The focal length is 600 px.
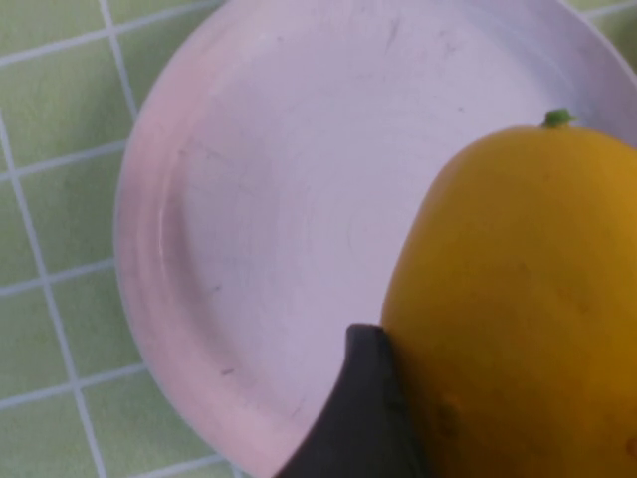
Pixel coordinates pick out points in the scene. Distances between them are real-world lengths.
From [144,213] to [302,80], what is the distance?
71 mm

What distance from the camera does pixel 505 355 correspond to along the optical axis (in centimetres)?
8.8

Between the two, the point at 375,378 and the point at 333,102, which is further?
the point at 333,102

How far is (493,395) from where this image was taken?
8.8 cm

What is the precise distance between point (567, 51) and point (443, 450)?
16.1 cm

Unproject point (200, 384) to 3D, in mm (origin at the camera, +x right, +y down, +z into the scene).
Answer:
(-39, 45, 208)

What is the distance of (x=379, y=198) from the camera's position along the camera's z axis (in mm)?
213

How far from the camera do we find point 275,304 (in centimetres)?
21.5

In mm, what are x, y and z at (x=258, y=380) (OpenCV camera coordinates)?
(-20, 46, 216)

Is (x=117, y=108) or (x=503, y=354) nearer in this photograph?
(x=503, y=354)

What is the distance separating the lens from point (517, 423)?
0.09 m

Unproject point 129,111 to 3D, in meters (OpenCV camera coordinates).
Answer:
(-0.065, -0.050, 0.214)

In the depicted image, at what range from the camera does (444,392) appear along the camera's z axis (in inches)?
3.70

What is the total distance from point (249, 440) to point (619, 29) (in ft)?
0.63

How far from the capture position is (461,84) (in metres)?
0.21

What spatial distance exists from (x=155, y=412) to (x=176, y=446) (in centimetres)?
1.4

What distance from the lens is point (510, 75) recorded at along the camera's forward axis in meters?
0.21

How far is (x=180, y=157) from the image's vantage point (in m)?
0.21

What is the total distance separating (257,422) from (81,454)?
2.59 inches
